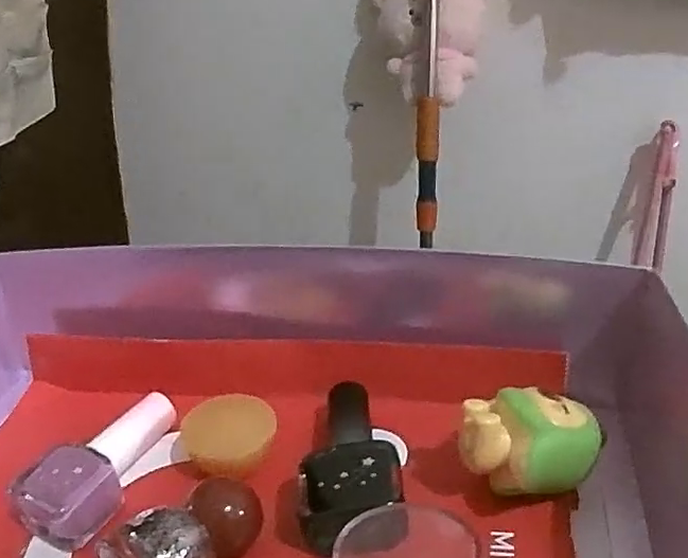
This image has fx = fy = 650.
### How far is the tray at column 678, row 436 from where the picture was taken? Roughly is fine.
17 centimeters.

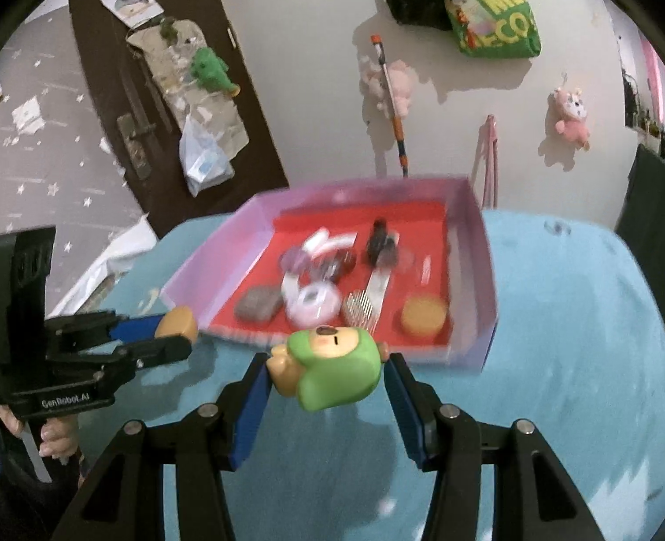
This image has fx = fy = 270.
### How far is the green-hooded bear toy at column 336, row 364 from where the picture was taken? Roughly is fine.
10 centimeters.

